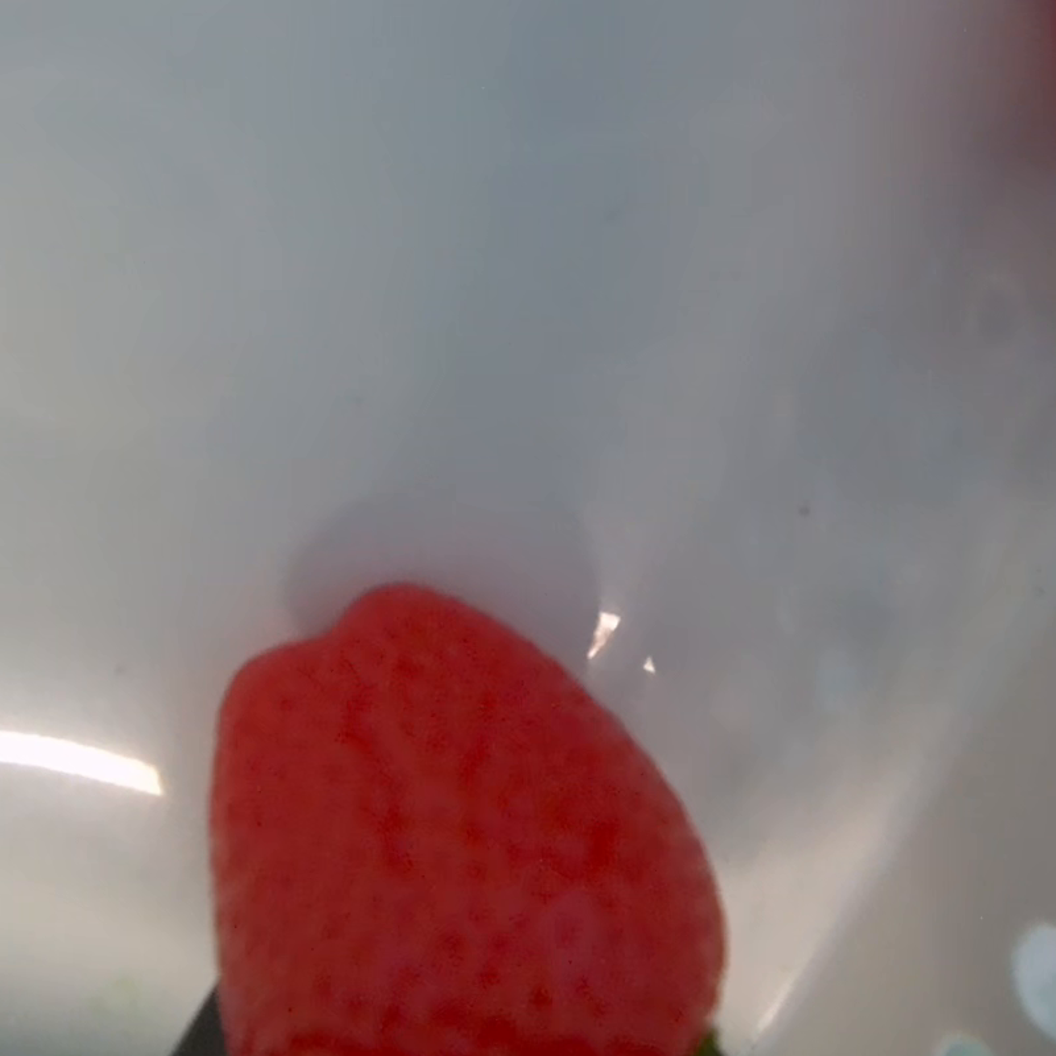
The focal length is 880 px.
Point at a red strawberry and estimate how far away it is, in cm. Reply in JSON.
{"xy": [385, 960], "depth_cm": 6.0}
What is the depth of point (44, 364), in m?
0.07
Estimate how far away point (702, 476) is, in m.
0.08
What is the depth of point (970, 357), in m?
0.07
